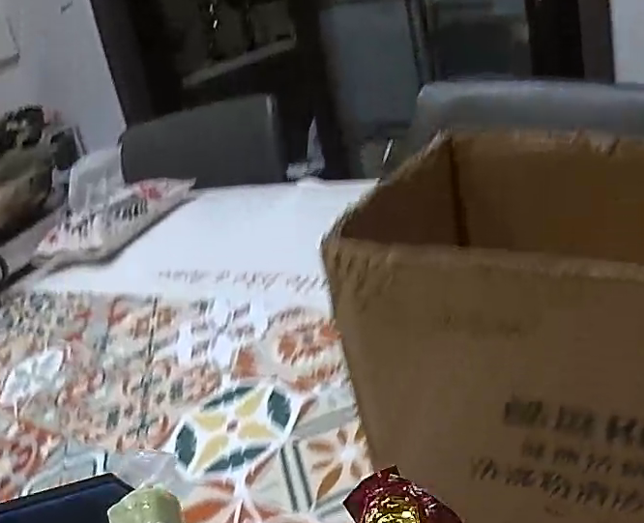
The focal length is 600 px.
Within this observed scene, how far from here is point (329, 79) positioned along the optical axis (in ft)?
5.706

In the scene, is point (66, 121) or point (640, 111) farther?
point (66, 121)

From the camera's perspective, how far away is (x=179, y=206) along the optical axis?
2.951 ft

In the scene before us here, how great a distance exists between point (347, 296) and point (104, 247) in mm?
617

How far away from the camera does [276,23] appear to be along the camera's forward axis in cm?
347.2

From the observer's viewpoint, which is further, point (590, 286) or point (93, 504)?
point (590, 286)

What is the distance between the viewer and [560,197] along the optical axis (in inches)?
11.86

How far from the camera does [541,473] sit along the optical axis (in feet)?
0.688

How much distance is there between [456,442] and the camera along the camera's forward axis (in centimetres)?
22.5

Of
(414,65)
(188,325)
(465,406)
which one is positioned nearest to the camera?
(465,406)

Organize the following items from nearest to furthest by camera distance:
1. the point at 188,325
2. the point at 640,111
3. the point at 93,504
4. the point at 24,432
the point at 93,504 → the point at 24,432 → the point at 188,325 → the point at 640,111

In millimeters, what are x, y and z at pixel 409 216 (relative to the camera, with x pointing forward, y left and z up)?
(282, -41, 22)

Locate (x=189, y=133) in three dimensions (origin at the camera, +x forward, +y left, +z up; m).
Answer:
(1.028, 0.234, 0.234)

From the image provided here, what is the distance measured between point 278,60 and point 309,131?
15.13 inches

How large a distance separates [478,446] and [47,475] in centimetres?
32.7

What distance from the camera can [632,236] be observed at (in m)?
0.289

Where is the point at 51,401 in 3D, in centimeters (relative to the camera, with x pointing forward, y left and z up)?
(48.2, 24.3, -10.9)

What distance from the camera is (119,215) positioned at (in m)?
0.792

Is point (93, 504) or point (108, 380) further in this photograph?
point (108, 380)

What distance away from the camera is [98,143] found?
217.7cm

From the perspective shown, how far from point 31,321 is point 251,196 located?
1.117 feet

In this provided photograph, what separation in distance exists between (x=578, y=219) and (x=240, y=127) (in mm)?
766

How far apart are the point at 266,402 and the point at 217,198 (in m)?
0.527
